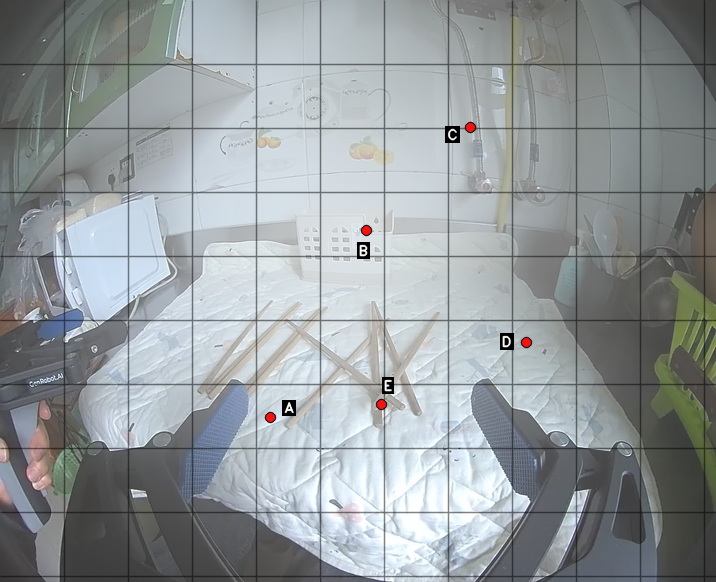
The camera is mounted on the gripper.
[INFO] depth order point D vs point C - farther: Point C.
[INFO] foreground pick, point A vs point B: Point A.
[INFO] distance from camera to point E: 28 cm.
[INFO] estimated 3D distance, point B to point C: 35 cm.
